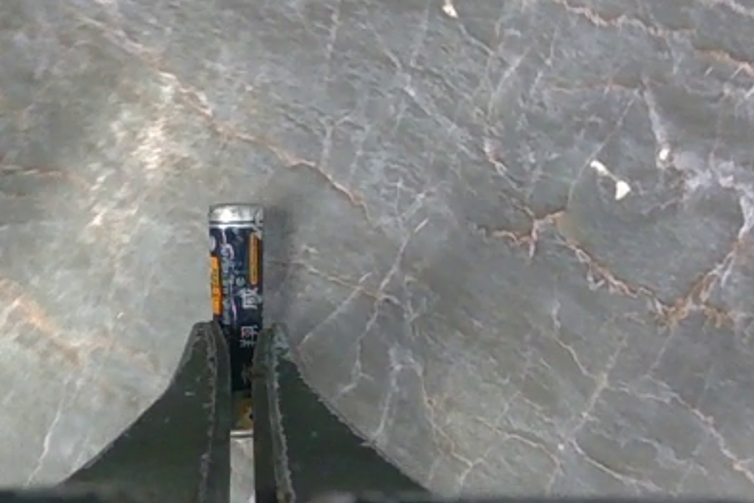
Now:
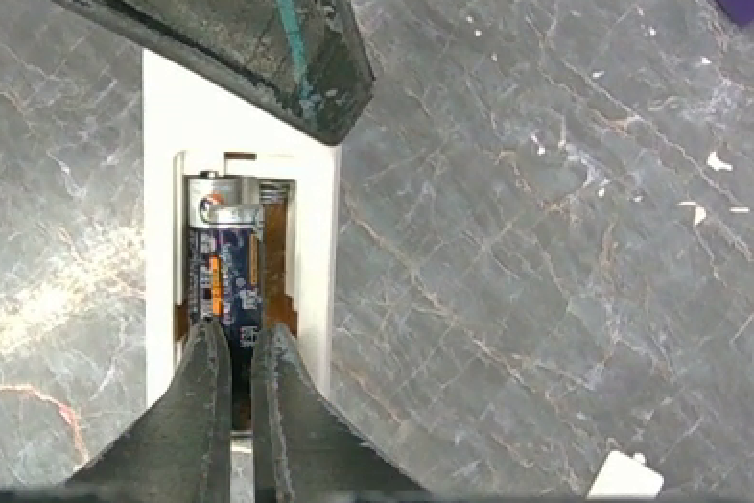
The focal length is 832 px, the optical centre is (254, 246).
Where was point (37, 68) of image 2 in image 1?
out of view
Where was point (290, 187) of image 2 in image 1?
moved
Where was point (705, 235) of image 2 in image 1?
out of view
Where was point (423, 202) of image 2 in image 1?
[401, 392]
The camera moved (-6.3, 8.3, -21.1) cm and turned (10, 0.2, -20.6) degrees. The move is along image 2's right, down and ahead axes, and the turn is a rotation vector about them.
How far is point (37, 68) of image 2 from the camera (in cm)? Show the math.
Same point in image 1: out of view, so can't triangulate
Depth by eye ~ 38.7 cm
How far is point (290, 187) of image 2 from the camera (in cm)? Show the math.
Same point in image 1: it moved, so can't triangulate
Depth by eye ~ 15.0 cm
